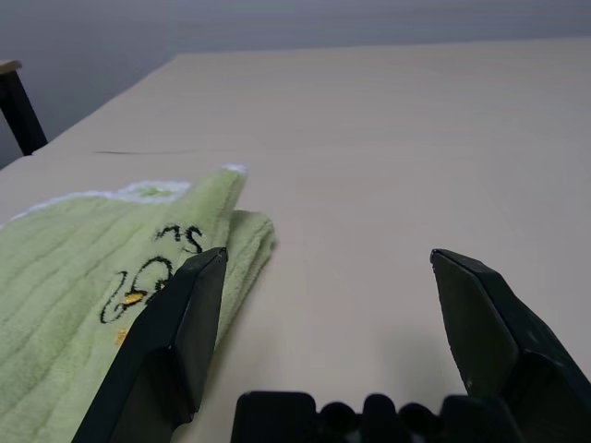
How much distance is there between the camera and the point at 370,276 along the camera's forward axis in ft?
0.729

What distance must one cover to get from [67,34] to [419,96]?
3.116 ft

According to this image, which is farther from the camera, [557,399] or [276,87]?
[276,87]

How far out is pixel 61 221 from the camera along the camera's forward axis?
7.80 inches

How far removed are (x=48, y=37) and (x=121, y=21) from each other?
245mm

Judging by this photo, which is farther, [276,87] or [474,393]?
[276,87]

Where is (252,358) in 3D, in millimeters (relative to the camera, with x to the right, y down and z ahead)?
(-21, 65, 178)

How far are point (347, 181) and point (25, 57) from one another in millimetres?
1153

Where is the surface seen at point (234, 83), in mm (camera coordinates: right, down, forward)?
(-109, -252, 634)

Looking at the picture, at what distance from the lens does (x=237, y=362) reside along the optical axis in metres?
0.176

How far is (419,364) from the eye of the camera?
0.557ft

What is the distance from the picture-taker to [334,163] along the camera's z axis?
359 mm

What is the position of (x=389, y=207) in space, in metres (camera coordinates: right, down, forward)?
(0.074, -0.016, 0.288)

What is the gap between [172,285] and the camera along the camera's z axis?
0.093 m

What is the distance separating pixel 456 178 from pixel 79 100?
43.97 inches

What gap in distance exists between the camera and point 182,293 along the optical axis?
3.56 inches

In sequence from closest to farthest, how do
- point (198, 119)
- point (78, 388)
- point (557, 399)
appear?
point (557, 399)
point (78, 388)
point (198, 119)

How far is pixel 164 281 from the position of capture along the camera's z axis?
0.159 meters

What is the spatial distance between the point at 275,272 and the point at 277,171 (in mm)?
147

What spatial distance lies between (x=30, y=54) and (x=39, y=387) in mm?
1221

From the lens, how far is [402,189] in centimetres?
31.1

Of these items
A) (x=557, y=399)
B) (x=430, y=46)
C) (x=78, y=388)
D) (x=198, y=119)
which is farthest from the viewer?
(x=430, y=46)

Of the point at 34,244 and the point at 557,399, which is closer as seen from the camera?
the point at 557,399
